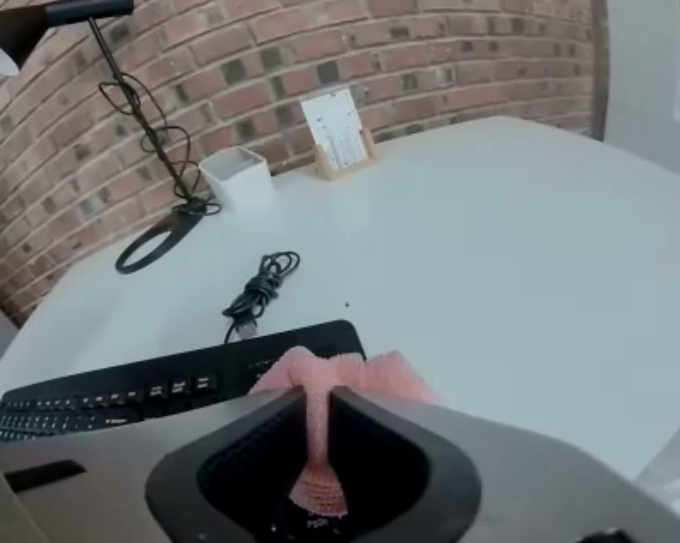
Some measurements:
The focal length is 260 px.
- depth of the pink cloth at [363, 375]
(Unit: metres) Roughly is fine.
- Roughly 0.11 m from the viewpoint.
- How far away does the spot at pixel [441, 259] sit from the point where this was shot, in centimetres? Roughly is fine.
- Roughly 21 cm from the viewpoint.
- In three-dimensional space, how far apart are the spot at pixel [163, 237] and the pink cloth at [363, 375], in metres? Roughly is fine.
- Around 0.49 m.
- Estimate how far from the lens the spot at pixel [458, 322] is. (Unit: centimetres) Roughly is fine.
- That's 16 cm.
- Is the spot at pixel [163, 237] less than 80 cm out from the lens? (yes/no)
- Yes
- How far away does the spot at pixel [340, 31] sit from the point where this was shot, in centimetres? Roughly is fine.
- The spot at pixel [340, 31] sits about 40 cm away.
